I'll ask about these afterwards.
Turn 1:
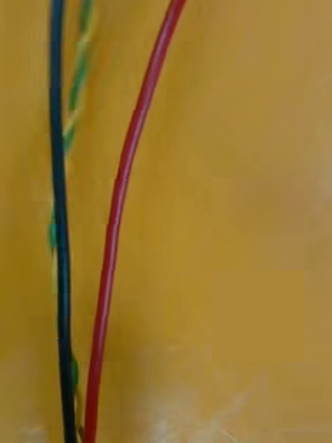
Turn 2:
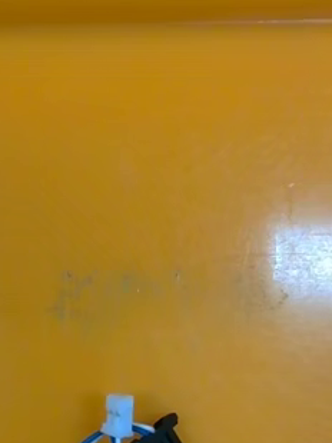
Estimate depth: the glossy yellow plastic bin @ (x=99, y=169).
~134 millimetres

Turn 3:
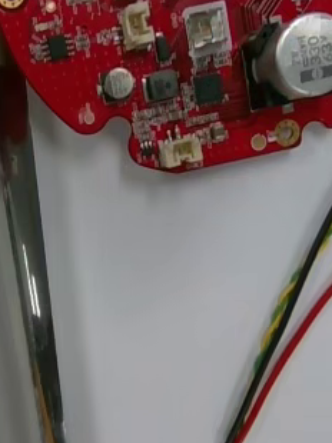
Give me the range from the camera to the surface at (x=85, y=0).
~124 millimetres

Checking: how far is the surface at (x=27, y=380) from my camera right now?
~141 millimetres

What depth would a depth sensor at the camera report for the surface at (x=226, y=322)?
~150 millimetres

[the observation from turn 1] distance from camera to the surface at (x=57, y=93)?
~89 millimetres

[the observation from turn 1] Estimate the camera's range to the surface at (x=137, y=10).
~86 millimetres

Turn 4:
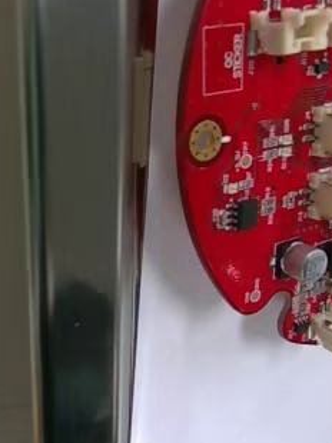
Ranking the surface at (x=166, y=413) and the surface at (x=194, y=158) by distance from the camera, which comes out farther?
The surface at (x=166, y=413)

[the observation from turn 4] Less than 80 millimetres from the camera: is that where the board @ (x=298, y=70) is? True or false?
False

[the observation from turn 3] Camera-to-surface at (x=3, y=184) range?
~135 millimetres

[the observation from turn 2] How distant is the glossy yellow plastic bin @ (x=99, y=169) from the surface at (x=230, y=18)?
~51 millimetres

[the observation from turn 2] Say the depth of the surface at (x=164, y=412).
~126 millimetres

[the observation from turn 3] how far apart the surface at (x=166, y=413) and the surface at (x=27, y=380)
~40 millimetres

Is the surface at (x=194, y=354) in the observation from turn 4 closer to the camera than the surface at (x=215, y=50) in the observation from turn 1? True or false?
False

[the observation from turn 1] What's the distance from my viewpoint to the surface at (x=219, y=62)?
~89 millimetres

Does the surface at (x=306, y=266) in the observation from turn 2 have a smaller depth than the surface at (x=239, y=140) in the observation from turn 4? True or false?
False

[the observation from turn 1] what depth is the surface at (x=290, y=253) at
~100 millimetres

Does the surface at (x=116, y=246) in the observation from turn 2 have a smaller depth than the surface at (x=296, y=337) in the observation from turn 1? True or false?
False

